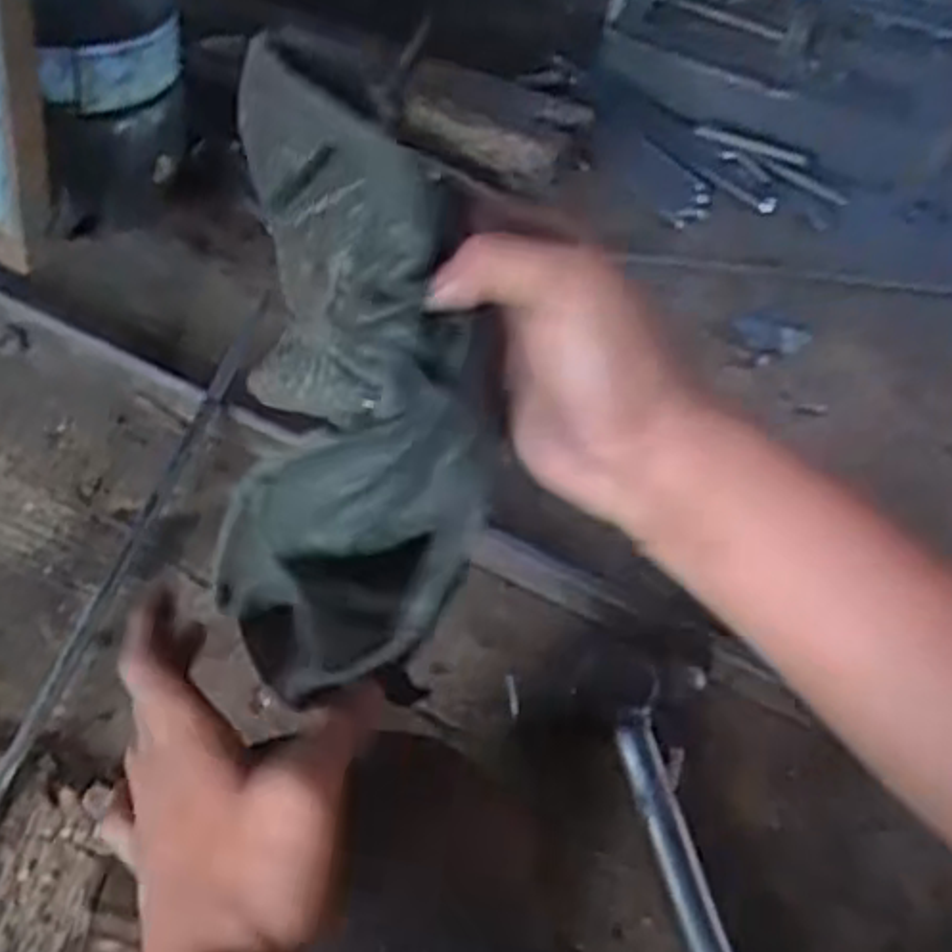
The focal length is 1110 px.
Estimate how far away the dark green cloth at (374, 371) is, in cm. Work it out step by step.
Edge pixels: (319, 81), (294, 708)
Real size: about 22.2 cm
Apparent size = sqrt((319 - 294)^2 + (708 - 81)^2) = 627 px
Depth = focal length * real size / apparent size = 1110 * 22.2 / 627 = 39.3 cm
